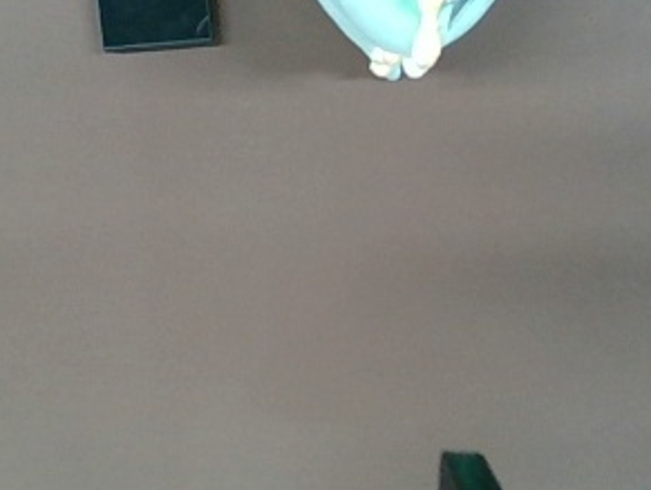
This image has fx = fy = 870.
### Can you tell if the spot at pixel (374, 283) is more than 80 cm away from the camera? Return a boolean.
False

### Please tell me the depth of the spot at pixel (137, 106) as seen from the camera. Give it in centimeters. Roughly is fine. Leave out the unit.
57

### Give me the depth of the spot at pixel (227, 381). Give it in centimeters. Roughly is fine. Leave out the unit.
64

